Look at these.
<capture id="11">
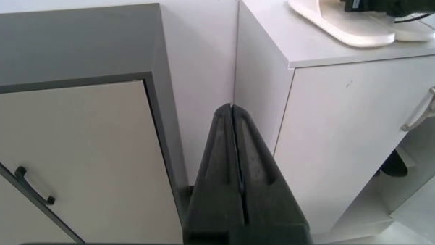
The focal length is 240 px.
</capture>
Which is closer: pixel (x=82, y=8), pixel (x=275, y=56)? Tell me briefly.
It looks like pixel (x=275, y=56) is nearer.

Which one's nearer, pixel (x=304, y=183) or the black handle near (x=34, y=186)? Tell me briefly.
It looks like the black handle near (x=34, y=186) is nearer.

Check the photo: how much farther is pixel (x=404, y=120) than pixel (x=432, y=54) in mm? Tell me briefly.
85 millimeters more distance.

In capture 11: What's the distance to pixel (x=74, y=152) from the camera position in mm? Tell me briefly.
Maybe 380 millimeters.

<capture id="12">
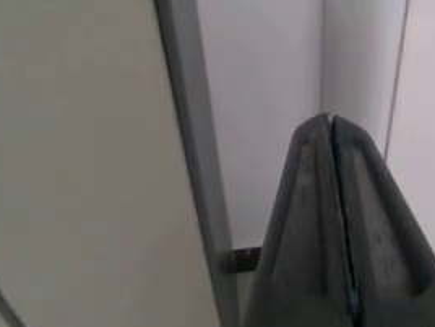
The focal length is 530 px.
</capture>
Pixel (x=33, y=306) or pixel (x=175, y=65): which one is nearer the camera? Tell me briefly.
Pixel (x=175, y=65) is closer.

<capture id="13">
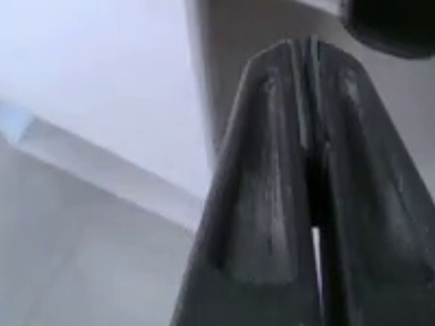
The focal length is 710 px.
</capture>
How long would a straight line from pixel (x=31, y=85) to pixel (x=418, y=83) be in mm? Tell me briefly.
It's about 387 millimeters.

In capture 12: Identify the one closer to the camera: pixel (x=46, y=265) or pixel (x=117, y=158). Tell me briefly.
Closer: pixel (x=117, y=158)

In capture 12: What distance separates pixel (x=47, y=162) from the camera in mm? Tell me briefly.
Roughly 528 millimeters from the viewpoint.

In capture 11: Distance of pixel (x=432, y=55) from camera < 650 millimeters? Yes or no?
yes

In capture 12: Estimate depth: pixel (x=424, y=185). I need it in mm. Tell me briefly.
Estimated at 570 millimeters.

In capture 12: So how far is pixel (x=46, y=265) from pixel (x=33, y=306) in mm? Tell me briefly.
Looks like 89 millimeters.

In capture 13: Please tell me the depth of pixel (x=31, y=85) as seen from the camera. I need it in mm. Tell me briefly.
I'd estimate 661 millimeters.

